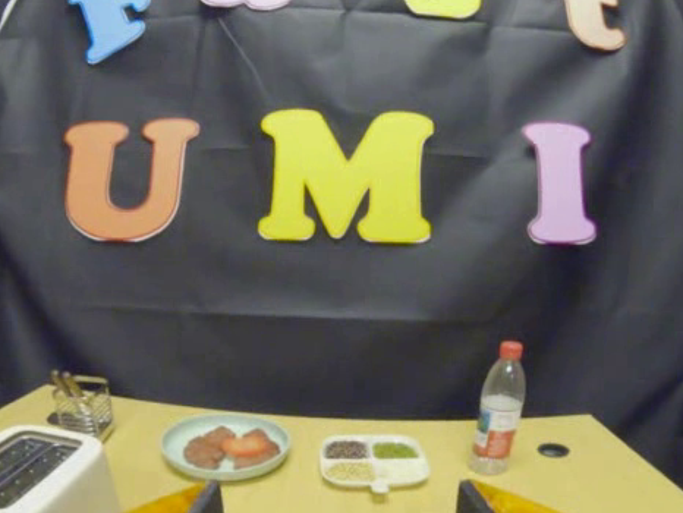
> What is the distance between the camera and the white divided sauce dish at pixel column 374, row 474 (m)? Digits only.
0.623
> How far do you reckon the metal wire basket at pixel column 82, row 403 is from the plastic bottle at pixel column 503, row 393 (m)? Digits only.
0.630
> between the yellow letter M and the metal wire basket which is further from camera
yellow letter M
